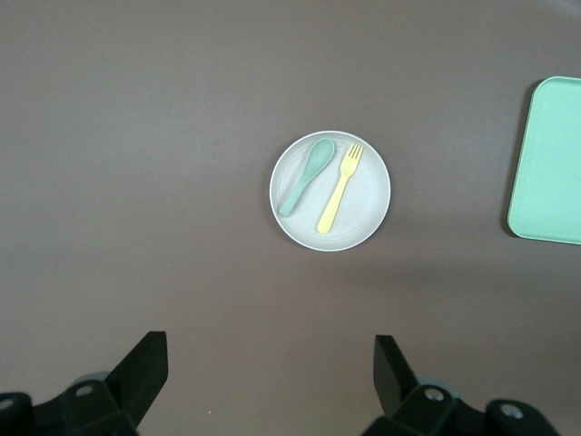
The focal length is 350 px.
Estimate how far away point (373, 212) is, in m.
0.590
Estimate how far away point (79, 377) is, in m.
0.624
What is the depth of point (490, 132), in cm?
58.1
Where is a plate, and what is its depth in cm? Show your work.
Pixel: (366, 201)
Edges: (269, 191), (390, 191)
Size in pixels = 390 − 269 = 121 px
Actual size ≈ 20.1 cm
Depth = focal length × actual size / size in pixels = 350 × 20.1 / 121 = 58.1 cm
